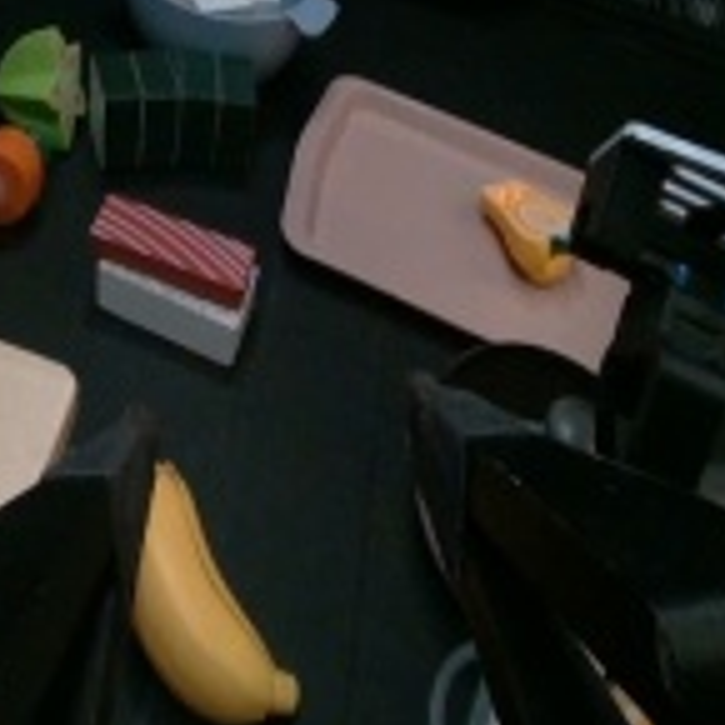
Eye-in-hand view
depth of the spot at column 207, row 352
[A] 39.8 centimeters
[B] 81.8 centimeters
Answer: A
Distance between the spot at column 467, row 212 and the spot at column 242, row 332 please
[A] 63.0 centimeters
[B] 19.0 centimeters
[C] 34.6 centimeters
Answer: B
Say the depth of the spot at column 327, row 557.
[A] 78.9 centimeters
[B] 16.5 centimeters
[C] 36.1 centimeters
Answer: C
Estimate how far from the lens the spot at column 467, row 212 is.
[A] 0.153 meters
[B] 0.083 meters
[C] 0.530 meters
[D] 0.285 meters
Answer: C
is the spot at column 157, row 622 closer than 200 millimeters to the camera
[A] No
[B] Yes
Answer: A
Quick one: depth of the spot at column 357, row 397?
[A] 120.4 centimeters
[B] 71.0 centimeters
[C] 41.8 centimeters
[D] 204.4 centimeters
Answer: C
